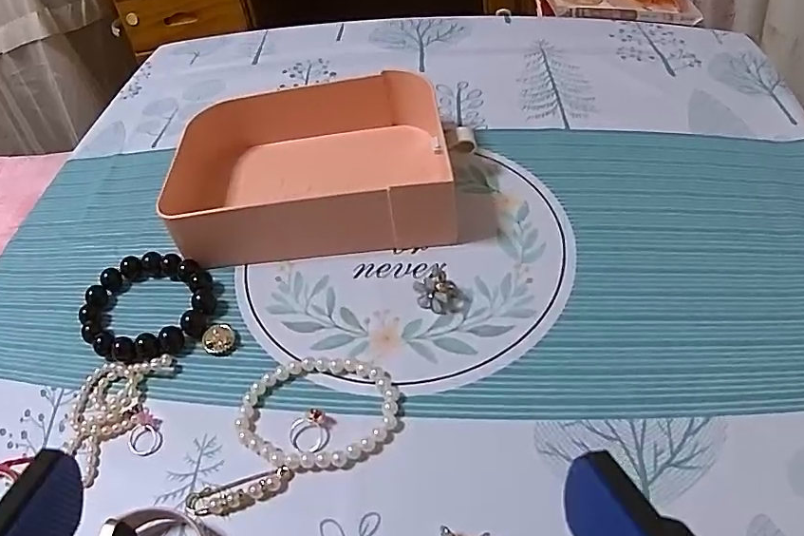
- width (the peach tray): 0.192 m
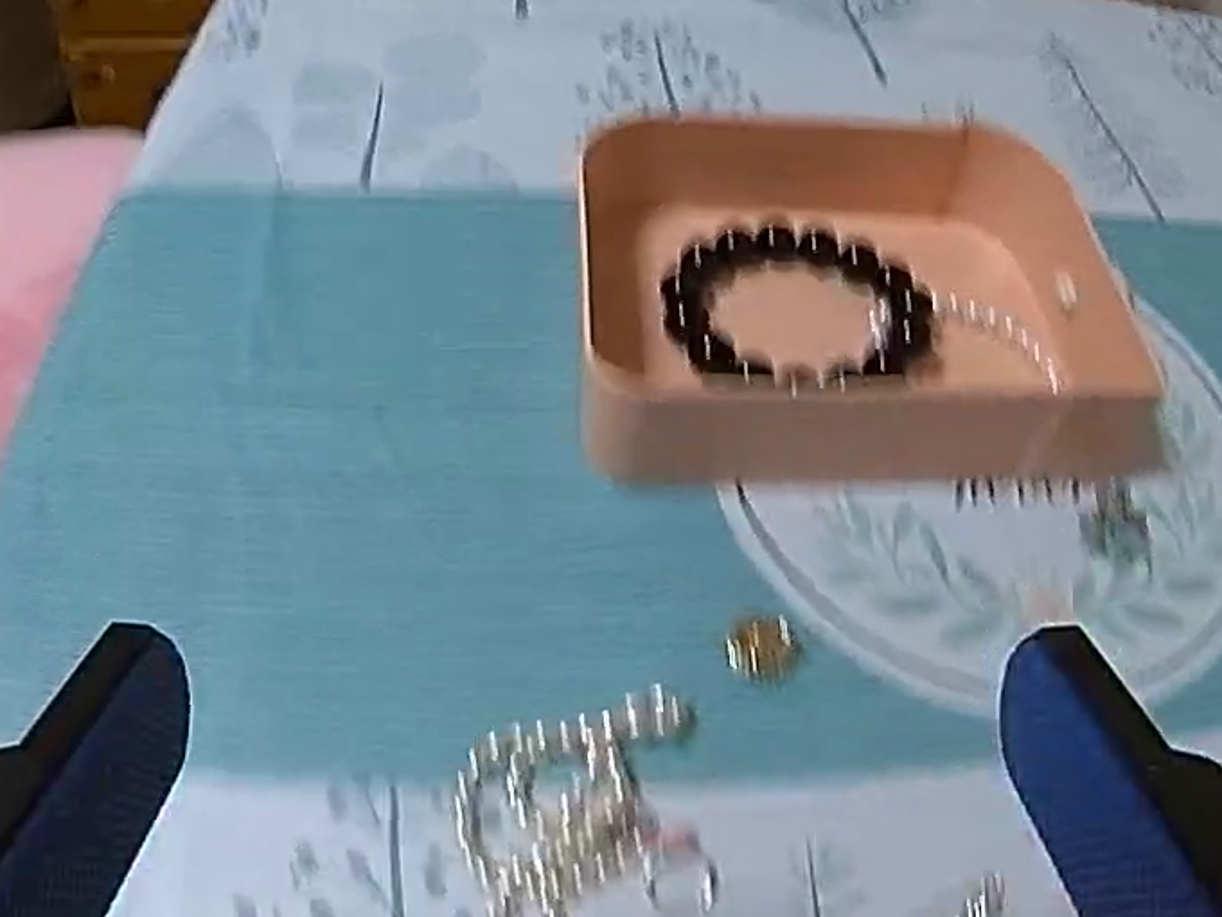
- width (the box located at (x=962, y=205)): 0.184 m
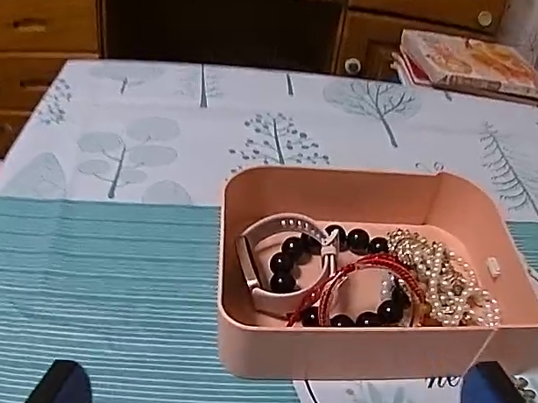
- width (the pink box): 0.182 m
